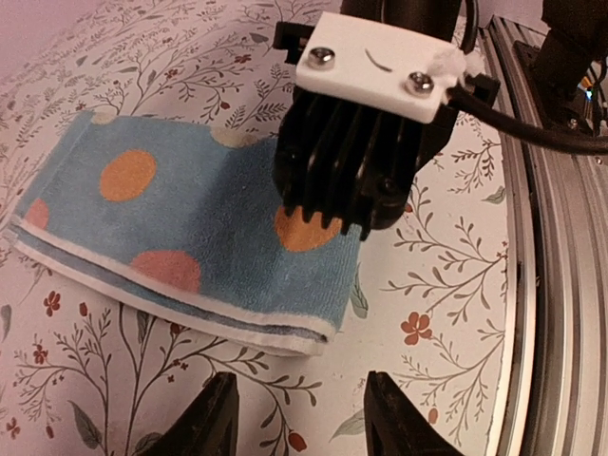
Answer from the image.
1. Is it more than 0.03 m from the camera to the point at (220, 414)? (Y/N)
Y
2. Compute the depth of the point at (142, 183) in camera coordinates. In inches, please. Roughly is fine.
8 in
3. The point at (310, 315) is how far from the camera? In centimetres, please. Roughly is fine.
15 cm
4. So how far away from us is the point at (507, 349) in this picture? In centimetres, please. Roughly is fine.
15 cm
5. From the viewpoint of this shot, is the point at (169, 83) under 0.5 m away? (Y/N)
Y
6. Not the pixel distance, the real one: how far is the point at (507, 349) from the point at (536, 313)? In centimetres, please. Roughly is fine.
5 cm
